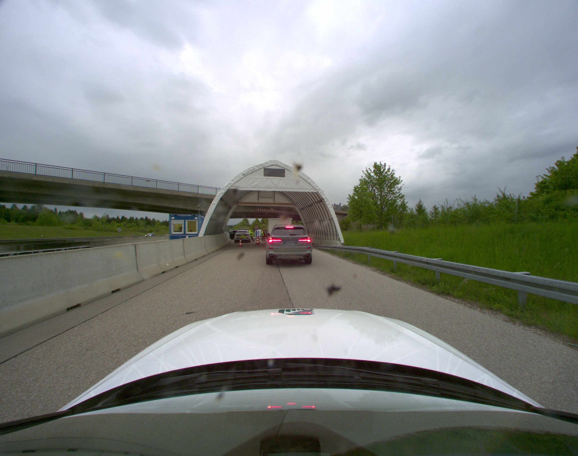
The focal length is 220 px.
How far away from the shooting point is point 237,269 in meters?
8.01

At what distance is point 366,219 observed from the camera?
2724 cm

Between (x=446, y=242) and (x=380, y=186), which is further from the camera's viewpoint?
(x=380, y=186)

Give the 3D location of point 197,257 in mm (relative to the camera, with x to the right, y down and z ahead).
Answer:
(-5079, 1637, 11439)

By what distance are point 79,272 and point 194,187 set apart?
27585 millimetres

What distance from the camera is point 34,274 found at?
3.82 meters

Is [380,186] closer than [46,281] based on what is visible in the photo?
No

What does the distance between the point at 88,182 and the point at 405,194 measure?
131 feet

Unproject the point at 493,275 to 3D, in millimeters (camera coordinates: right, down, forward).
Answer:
(3913, 936, 4224)

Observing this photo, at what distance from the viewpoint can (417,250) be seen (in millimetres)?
9079

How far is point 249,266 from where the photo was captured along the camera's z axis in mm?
8819

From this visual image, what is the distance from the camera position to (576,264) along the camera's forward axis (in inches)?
198

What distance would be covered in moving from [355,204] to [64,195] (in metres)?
33.6

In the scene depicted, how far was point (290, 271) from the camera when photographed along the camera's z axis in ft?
26.2

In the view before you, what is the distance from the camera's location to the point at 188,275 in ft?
23.8

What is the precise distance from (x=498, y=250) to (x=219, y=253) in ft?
43.5

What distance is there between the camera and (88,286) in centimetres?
485

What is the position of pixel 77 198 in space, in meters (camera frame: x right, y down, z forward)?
(-27.91, -3.57, 28.01)

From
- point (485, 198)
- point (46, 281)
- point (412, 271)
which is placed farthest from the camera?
point (485, 198)

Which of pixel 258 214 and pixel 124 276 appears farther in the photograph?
pixel 258 214

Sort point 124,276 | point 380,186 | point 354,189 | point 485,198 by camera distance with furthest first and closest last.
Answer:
point 380,186 > point 354,189 > point 485,198 > point 124,276

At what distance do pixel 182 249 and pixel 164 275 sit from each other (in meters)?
2.78

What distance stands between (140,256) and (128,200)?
25967 mm
